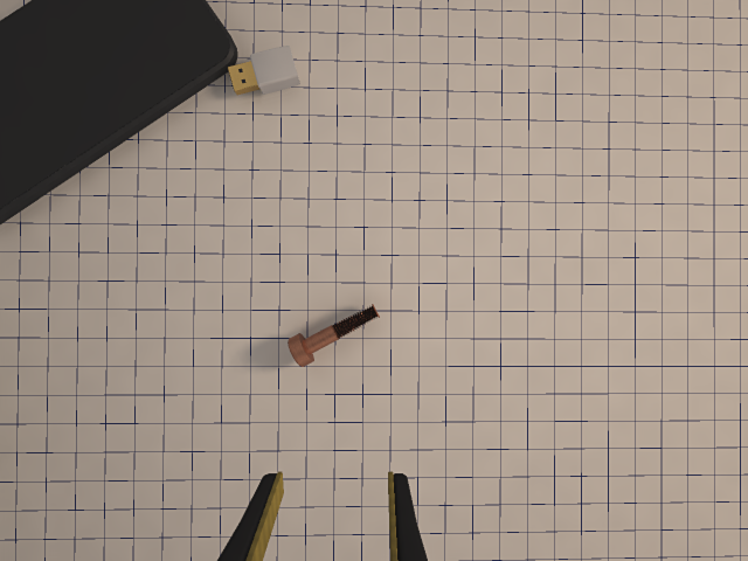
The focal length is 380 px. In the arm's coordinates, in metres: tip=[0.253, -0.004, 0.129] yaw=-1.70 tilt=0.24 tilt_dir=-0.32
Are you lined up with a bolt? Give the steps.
Bolt: pixel (327, 336)
Where the gripper would land: (349, 372)
Offset right in the picture ≈ -0.011 m
Offset up in the picture ≈ 0.020 m
Picture right, in the arm's axes = (cos(yaw), sin(yaw)) = (cos(-1.70), sin(-1.70)) = (-0.129, -0.992)
Picture up, in the arm's axes = (-sin(yaw), cos(yaw)) = (0.992, -0.129)
Move = offset right × picture right + offset up × picture up = -0.011 × (-0.129, -0.992) + 0.020 × (0.992, -0.129) = (0.021, 0.008) m
Target = tip + move = (0.253, -0.004) + (0.021, 0.008) = (0.274, 0.004) m
Length of the move = √(0.021² + 0.008²) = 0.022 m
Lined up (within 0.02 m)? 0.022 ≥ 0.02, so no
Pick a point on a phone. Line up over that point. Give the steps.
Phone: pixel (95, 82)
Where the gripper would land: (349, 372)
Offset right in the picture ≈ -0.119 m
Offset up in the picture ≈ 0.140 m
Picture right, in the arm's axes = (cos(yaw), sin(yaw)) = (cos(-1.70), sin(-1.70)) = (-0.129, -0.992)
Picture up, in the arm's axes = (-sin(yaw), cos(yaw)) = (0.992, -0.129)
Move = offset right × picture right + offset up × picture up = -0.119 × (-0.129, -0.992) + 0.140 × (0.992, -0.129) = (0.154, 0.100) m
Target = tip + move = (0.253, -0.004) + (0.154, 0.100) = (0.407, 0.096) m
Length of the move = √(0.154² + 0.100²) = 0.184 m
Lined up to begin with (within 0.02 m)? 0.184 ≥ 0.02, so no
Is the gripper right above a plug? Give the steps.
Plug: pixel (265, 71)
Where the gripper would land: (349, 372)
Offset right in the picture ≈ -0.039 m
Offset up in the picture ≈ 0.145 m
Picture right, in the arm's axes = (cos(yaw), sin(yaw)) = (cos(-1.70), sin(-1.70)) = (-0.129, -0.992)
Picture up, in the arm's axes = (-sin(yaw), cos(yaw)) = (0.992, -0.129)
Move = offset right × picture right + offset up × picture up = -0.039 × (-0.129, -0.992) + 0.145 × (0.992, -0.129) = (0.149, 0.020) m
Target = tip + move = (0.253, -0.004) + (0.149, 0.020) = (0.402, 0.016) m
Length of the move = √(0.149² + 0.020²) = 0.150 m
Lined up (within 0.02 m)? 0.150 ≥ 0.02, so no
